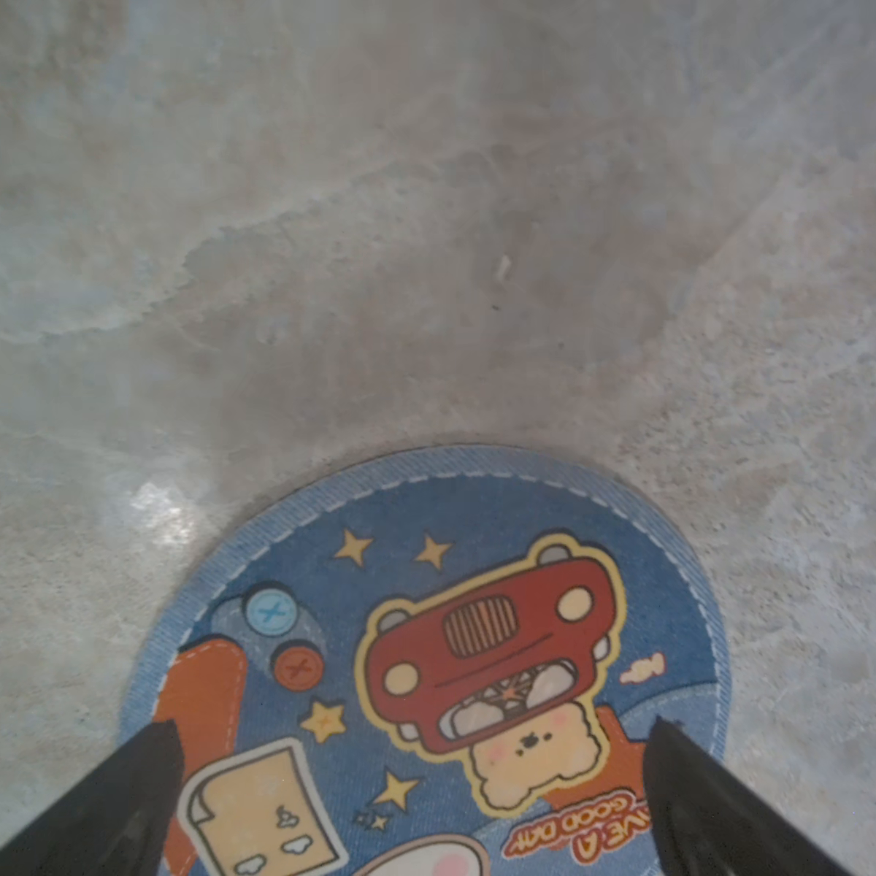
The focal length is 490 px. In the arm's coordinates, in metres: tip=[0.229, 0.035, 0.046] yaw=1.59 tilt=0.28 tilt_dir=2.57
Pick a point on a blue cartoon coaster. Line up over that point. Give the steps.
Blue cartoon coaster: at (437, 666)
Where the gripper would land: (397, 613)
Gap right in the image ≈ 0.012 m
Gap up in the image ≈ -0.017 m
Image right, in the arm's axes = (cos(yaw), sin(yaw)) = (cos(1.59), sin(1.59)) = (-0.019, 1.000)
Image up, in the arm's axes = (-sin(yaw), cos(yaw)) = (-1.000, -0.019)
Move = gap right × image right + gap up × image up = 0.012 × (-0.019, 1.000) + (-0.017) × (-1.000, -0.019) = (0.017, 0.012) m
Goal = tip + move = (0.229, 0.035) + (0.017, 0.012) = (0.246, 0.047) m
Length of the move = √(0.017² + 0.012²) = 0.021 m
Lined up to begin with (within 0.02 m)? 0.021 ≥ 0.02, so no
